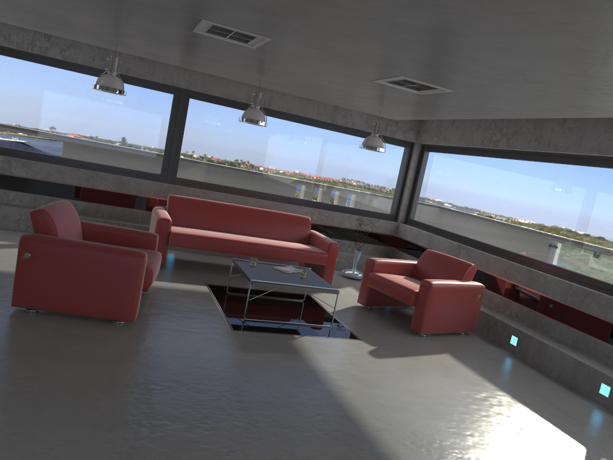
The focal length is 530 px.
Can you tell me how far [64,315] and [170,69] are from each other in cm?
463

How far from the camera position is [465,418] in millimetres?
4197

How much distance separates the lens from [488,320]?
675cm

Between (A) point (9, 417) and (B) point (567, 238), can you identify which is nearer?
(A) point (9, 417)

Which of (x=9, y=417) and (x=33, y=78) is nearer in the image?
(x=9, y=417)

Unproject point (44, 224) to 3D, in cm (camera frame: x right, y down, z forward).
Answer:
(-228, -4, 462)

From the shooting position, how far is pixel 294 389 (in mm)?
4103

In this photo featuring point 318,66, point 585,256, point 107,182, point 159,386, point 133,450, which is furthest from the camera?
point 107,182

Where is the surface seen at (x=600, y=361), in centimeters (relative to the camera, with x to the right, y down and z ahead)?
(309, 138, 557)

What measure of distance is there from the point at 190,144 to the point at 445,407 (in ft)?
19.2

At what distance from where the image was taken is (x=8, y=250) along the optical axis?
6361 millimetres

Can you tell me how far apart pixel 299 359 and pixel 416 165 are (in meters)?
5.92

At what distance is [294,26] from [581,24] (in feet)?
6.20

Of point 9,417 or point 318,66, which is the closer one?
point 9,417

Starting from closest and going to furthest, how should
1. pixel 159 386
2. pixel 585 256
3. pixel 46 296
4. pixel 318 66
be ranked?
pixel 159 386 → pixel 46 296 → pixel 318 66 → pixel 585 256

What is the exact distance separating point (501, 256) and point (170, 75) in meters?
5.54

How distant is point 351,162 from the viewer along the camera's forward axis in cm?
948

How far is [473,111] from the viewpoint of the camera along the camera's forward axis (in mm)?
5885

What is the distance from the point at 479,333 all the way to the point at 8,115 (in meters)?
7.18

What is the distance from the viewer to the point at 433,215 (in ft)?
30.1

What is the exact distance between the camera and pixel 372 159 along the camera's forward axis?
31.5 ft

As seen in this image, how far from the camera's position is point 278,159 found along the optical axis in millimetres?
9018

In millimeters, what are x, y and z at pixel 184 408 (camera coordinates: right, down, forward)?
(-798, 1171, 3478)
